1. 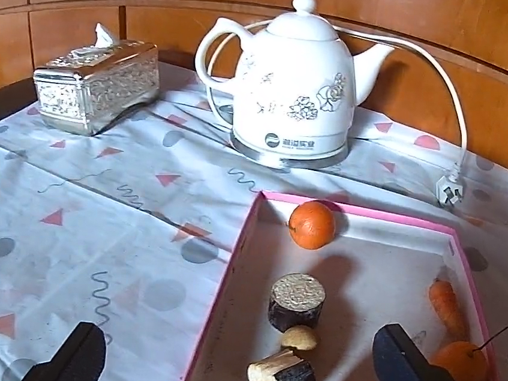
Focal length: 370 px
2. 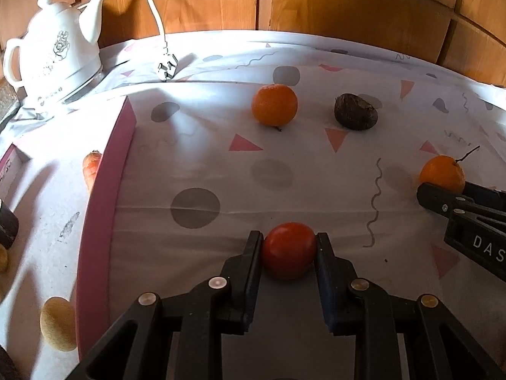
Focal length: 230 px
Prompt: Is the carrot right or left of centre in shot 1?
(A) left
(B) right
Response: (B)

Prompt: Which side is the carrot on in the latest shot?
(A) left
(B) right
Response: (A)

